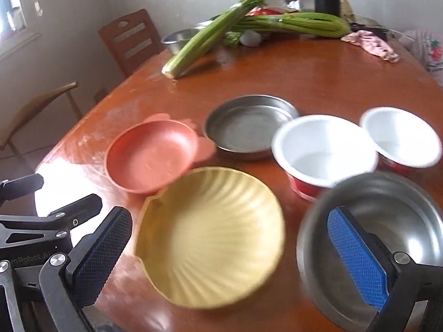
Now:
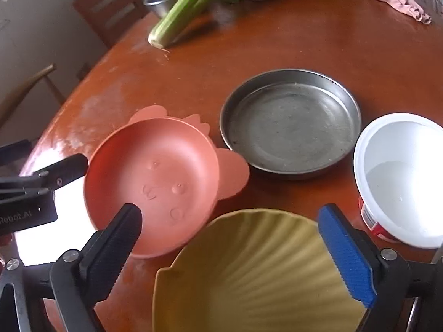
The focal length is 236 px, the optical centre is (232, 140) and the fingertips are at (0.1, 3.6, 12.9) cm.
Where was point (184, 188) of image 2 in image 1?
[175, 162]
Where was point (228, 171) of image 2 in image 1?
[202, 147]
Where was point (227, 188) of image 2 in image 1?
[199, 156]
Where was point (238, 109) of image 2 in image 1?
[218, 119]
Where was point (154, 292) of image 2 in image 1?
[143, 213]
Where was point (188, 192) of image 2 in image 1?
[177, 164]
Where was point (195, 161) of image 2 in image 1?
[184, 146]
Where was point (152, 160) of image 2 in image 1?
[156, 146]
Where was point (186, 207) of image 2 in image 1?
[174, 172]
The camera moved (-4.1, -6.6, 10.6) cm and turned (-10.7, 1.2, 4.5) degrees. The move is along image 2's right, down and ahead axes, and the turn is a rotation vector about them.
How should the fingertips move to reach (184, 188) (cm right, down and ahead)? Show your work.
In image 1: (175, 162)
Lens distortion: small
With the camera's turn undone = (175, 162) rotated by (10.7, -1.2, -4.5) degrees = (170, 122)
Disparity in y = 122 − 188 = -66 px
Pixels from centre = 122 − 140 = -18 px
Depth = (focal length × move down − pixels from centre × move ahead) ÷ disparity = (236 × (-6.6) − (-18) × 10.6) ÷ (-66) = (-1557.6 − (-190.8)) ÷ (-66) = -1366.8 ÷ (-66) = 20.7 cm
Right of the camera ≈ -4.3 cm
Down from the camera ≈ 4.4 cm
Offset = (right, down, depth) − fingertips = (-4.3, 4.4, 20.7) − (0.1, 3.6, 12.9) = (-4.4, 0.8, 7.8) cm
Would closing now pinch that exact spot? no
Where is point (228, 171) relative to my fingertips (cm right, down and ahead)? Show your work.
In image 1: (202, 147)
Lens distortion: small
With the camera's turn undone = (202, 147) rotated by (10.7, -1.2, -4.5) degrees = (195, 105)
Disparity in y = 105 − 171 = -66 px
Pixels from centre = 105 − 140 = -35 px
Depth = (focal length × move down − pixels from centre × move ahead) ÷ disparity = (236 × (-6.6) − (-35) × 10.6) ÷ (-66) = (-1557.6 − (-371)) ÷ (-66) = -1186.6 ÷ (-66) = 18.0 cm
Right of the camera = (x − centre x) × depth ÷ focal length = (228 − 232) × 18.0 ÷ 236 = -0.3 cm
Down from the camera = (y − centre y) × depth ÷ focal length = (171 − 140) × 18.0 ÷ 236 = 2.4 cm
Offset = (right, down, depth) − fingertips = (-0.3, 2.4, 18.0) − (0.1, 3.6, 12.9) = (-0.4, -1.2, 5.1) cm
Would closing now pinch that exact spot? no
